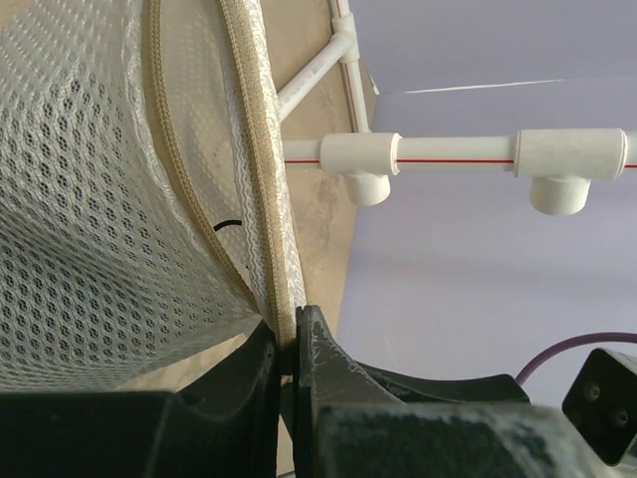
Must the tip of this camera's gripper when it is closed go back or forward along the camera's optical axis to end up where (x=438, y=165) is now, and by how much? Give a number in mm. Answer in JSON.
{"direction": "forward", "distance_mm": 175}

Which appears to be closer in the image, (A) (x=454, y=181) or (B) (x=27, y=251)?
(B) (x=27, y=251)

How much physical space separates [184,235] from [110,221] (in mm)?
23

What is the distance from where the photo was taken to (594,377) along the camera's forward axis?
20.7 centimetres

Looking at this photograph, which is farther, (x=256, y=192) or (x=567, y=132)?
(x=567, y=132)

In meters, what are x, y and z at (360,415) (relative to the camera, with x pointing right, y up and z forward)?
(0.003, -0.014, 0.033)

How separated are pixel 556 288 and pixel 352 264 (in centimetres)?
34.4

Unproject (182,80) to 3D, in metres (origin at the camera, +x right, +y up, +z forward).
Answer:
(-0.038, 0.045, 0.121)

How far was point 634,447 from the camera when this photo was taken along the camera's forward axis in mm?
182

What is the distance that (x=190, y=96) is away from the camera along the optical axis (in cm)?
12.2

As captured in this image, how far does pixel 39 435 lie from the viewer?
0.105 ft

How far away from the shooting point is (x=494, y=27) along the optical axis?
2.357ft

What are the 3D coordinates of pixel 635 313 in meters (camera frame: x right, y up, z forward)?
(0.474, -0.111, 0.631)

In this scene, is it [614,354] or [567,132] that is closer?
[614,354]

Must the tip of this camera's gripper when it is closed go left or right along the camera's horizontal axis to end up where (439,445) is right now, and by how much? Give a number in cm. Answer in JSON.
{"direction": "right", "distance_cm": 1.7}

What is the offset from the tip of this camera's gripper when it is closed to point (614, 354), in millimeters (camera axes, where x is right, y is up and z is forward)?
(153, -30, 59)

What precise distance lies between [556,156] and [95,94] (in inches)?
10.87

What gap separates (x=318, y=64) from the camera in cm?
56.3

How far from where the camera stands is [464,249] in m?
0.75

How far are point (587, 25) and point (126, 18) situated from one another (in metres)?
0.80

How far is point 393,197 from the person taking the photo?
0.83 m

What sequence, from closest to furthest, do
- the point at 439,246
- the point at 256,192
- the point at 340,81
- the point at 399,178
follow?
the point at 256,192, the point at 340,81, the point at 439,246, the point at 399,178

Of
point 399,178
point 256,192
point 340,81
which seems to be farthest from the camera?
point 399,178

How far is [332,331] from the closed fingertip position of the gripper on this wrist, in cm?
61.3

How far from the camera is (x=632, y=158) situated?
272 mm

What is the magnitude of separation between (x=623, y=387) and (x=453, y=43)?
0.71 meters

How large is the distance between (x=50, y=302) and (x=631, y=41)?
2.934 feet
